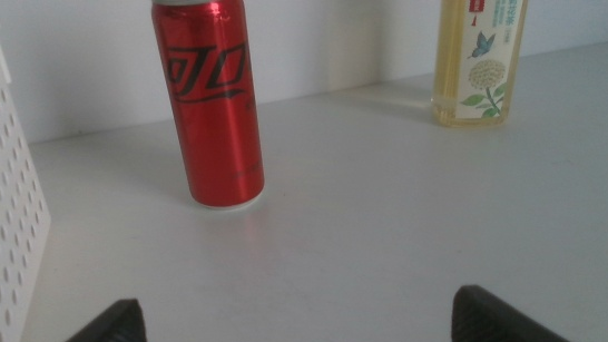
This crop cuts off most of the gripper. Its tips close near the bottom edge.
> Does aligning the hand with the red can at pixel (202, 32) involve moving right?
No.
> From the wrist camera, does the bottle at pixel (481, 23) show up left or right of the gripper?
Right.
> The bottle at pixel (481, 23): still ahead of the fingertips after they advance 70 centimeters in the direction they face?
No.
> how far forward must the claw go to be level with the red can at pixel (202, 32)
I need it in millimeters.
197 millimeters.
